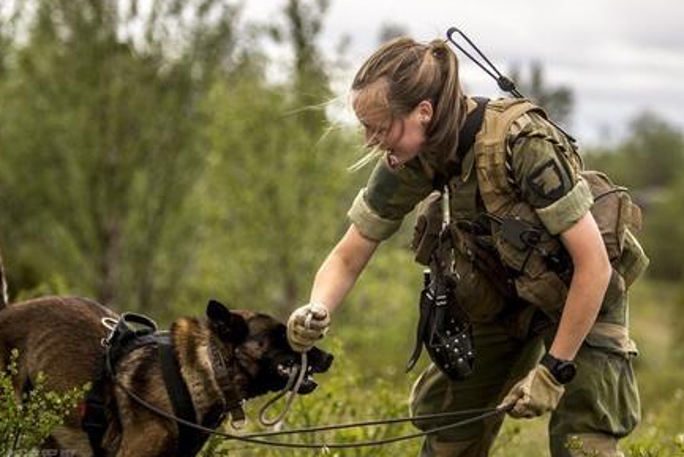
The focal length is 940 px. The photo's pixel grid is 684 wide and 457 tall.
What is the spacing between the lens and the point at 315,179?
17542mm

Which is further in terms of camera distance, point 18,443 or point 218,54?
point 218,54

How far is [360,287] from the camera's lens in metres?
18.2

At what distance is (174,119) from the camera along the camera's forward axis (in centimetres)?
1767

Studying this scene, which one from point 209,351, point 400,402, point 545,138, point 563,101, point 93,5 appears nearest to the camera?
point 545,138

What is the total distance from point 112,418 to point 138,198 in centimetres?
1482

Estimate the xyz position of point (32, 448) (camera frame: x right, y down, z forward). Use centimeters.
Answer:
(-136, 96, 407)

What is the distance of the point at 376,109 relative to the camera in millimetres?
3795

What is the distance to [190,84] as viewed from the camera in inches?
682

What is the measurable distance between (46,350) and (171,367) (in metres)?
0.72

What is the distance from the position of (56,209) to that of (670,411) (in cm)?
1275

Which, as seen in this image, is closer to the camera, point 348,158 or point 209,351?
point 209,351

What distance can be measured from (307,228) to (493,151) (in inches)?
552

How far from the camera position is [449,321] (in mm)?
4149

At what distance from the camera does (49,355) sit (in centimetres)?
461

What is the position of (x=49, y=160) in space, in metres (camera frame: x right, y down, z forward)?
(-5.76, -1.34, 18.40)

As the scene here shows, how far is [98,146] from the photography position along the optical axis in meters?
17.5

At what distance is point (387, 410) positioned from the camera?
5901mm

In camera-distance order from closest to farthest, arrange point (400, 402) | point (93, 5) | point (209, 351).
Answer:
point (209, 351) < point (400, 402) < point (93, 5)

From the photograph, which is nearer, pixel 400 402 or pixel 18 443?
pixel 18 443

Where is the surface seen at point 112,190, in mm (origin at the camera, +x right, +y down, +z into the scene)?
(-4310, -713, 17569)

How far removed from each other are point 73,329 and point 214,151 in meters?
13.2

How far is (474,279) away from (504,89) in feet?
2.74
